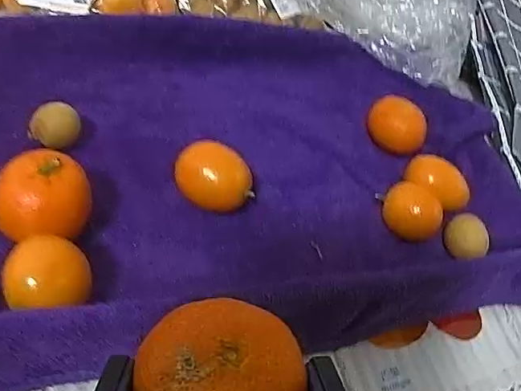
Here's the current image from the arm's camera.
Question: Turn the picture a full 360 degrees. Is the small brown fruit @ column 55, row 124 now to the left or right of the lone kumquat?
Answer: Left.

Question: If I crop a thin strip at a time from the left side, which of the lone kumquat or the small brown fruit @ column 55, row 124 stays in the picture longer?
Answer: The lone kumquat.

